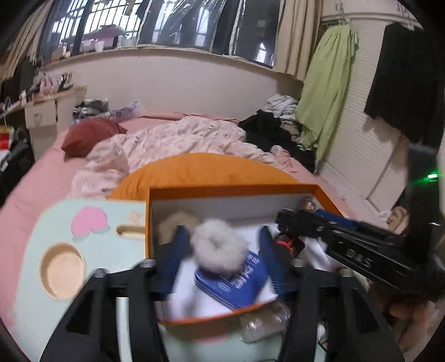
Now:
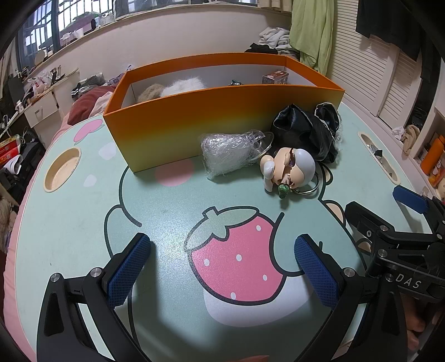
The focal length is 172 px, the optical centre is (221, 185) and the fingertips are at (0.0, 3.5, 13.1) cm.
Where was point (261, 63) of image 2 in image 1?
[290, 192]
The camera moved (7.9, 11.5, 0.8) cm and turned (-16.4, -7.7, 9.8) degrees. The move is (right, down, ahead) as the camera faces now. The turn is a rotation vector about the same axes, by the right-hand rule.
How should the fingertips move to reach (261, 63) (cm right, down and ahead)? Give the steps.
In image 1: (290, 192)
Lens distortion: too large to triangulate
Depth ≈ 20.0 cm
Right of the camera ≈ 5.7 cm
Down from the camera ≈ -17.9 cm
Offset = (right, down, depth) − fingertips = (5.7, -17.9, 20.0) − (0.0, 3.5, 13.1) = (5.7, -21.4, 6.9) cm
Would closing now pinch that exact spot? no
